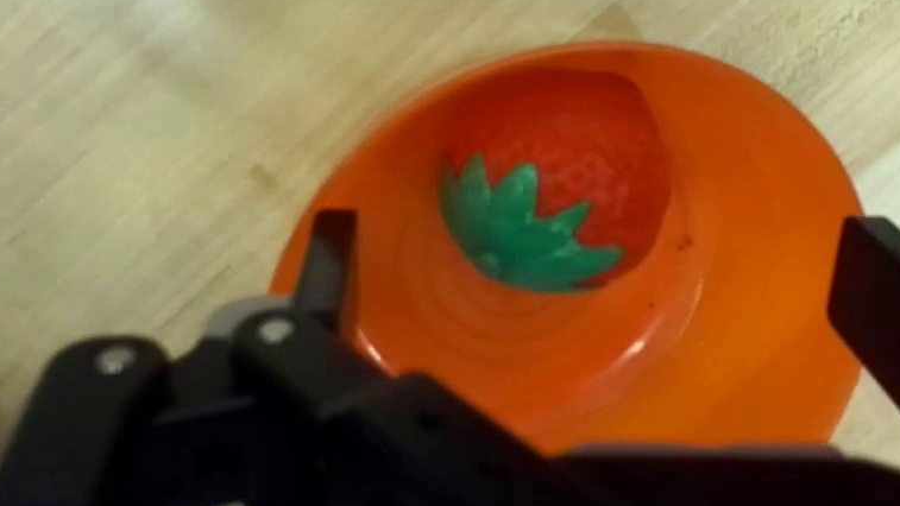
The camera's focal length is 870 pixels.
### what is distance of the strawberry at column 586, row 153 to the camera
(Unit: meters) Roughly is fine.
0.18 meters

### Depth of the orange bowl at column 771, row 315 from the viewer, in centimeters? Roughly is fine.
20 centimeters

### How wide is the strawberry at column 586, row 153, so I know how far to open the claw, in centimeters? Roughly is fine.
5 centimeters

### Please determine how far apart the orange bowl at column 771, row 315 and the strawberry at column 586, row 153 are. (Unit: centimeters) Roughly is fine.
6 centimeters

